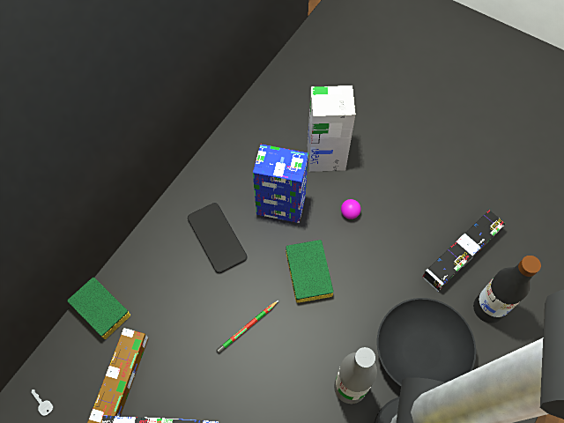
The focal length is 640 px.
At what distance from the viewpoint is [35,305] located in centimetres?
140.4

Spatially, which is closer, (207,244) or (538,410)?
(538,410)

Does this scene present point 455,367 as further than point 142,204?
No

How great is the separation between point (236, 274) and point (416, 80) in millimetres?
616

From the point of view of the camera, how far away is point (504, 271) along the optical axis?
108.4cm

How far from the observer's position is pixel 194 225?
50.73 inches

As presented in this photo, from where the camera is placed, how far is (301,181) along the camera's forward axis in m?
1.142

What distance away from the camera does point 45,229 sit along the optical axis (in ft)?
4.220

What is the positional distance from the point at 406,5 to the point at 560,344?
1192 mm

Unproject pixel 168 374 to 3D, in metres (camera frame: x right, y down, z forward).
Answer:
(-0.207, 0.299, 1.165)

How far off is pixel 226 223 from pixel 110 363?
35.0cm

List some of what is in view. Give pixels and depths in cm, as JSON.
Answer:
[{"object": "bottle", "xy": [356, 375], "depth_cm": 99.3}, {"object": "pencil", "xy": [246, 328], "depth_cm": 119.5}, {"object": "phone", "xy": [217, 238], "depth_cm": 127.6}, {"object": "sponge", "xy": [99, 307], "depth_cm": 119.0}]

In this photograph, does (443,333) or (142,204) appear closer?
(443,333)

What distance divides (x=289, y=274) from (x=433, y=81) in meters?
0.574

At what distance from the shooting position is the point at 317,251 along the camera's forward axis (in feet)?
4.077

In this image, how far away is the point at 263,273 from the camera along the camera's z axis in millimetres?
1251

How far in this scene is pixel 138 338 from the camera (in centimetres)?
116.0

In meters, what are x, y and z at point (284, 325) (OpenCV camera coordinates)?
(0.004, 0.216, 1.205)
